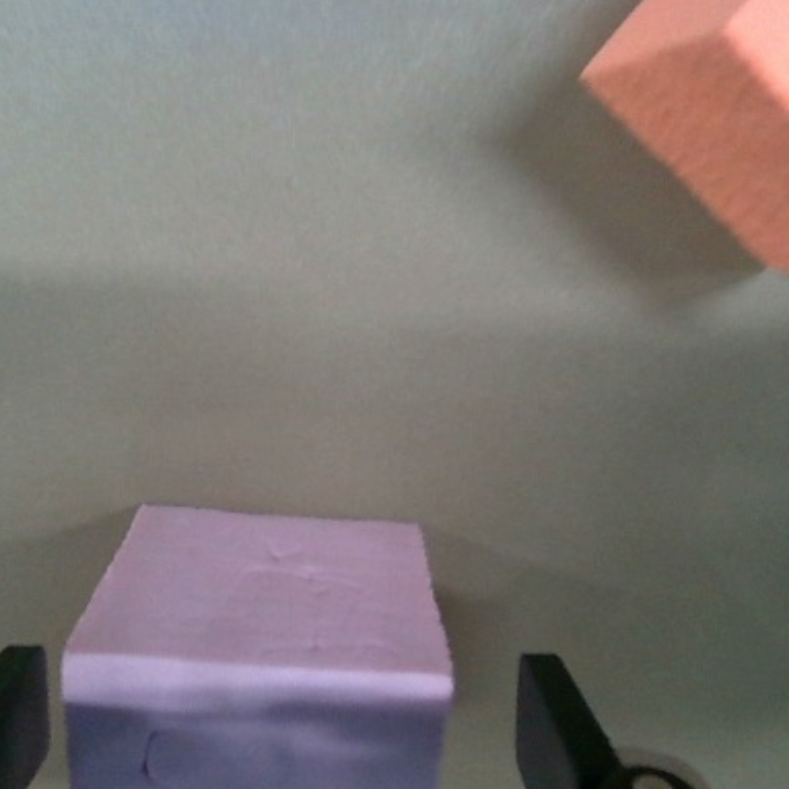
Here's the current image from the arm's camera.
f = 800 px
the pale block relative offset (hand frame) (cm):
left: 0.1 / up: 1.8 / back: 3.7
